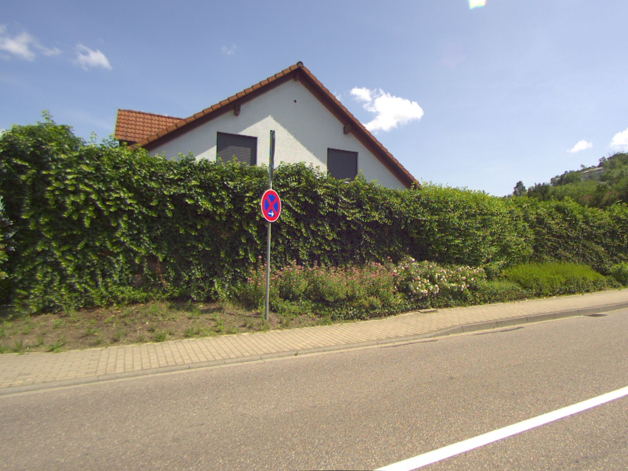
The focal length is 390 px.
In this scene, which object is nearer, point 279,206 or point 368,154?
point 279,206

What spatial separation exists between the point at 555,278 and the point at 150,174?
11.6 metres

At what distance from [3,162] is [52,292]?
86.2 inches

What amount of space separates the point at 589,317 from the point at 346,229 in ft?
19.2

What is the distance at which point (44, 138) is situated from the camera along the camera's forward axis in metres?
6.99

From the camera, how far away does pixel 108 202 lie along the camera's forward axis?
24.3ft

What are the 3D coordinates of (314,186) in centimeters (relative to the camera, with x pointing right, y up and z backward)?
(4, 111, -913)

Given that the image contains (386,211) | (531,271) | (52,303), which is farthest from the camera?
(531,271)

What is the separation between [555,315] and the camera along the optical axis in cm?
859

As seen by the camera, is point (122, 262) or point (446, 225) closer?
point (122, 262)

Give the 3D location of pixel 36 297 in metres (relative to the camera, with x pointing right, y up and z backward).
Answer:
(-4.75, -1.03, -7.00)

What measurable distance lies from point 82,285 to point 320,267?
462cm

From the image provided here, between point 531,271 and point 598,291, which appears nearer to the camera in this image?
point 531,271

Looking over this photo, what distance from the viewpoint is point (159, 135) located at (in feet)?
42.3

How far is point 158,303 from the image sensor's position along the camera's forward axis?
299 inches

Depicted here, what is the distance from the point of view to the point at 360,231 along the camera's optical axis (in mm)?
9804

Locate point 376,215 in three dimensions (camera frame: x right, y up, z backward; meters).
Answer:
(1.61, 0.49, -9.87)

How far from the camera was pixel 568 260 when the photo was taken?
549 inches

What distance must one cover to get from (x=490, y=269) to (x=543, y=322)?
4.21 m

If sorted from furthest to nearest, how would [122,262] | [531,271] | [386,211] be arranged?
[531,271], [386,211], [122,262]

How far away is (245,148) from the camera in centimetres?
1428

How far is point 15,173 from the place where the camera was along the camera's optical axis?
684 centimetres

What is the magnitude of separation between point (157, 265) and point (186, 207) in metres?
1.24
